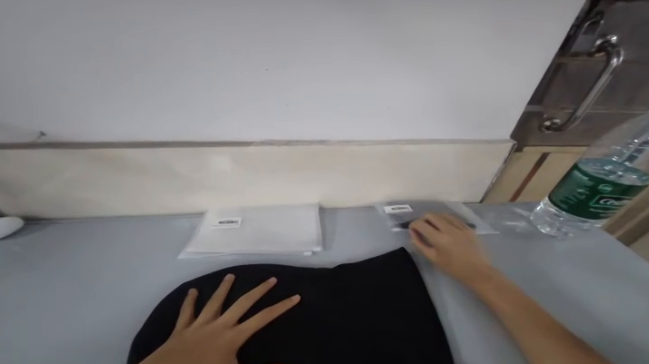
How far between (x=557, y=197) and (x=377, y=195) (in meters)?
0.320

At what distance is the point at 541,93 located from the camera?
61.1cm

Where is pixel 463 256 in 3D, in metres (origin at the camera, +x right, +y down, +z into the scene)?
(0.195, 0.138, 0.378)

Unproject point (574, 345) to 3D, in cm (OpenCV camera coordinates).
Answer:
(27.2, 23.5, 27.8)

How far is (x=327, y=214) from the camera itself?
572 millimetres

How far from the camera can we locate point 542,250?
466 mm

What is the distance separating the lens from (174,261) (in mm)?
473

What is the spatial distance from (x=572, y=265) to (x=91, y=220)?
871 millimetres

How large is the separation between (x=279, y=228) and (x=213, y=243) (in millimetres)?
109

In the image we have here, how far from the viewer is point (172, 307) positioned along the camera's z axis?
37.2 cm

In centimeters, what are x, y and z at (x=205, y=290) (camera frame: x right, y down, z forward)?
(-15.8, 19.4, 40.0)

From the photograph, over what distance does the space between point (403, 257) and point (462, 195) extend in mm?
258

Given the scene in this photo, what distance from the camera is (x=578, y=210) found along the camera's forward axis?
444 millimetres

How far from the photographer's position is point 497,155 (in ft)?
1.629

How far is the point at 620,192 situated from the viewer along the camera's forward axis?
397mm

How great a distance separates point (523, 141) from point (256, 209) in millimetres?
808

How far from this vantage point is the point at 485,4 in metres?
0.422
